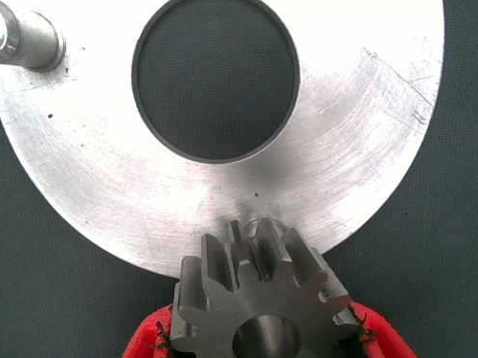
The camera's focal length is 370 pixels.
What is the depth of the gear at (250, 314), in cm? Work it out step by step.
Physical size: about 4.1 cm
Opposite edges: (180, 281), (340, 357)
Size in pixels = sqrt((340 - 180)^2 + (357 - 281)^2) = 177 px
Depth = focal length * physical size / size in pixels = 370 * 4.1 / 177 = 8.6 cm
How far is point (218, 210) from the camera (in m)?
0.125
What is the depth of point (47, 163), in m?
0.119
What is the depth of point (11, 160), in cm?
12.5
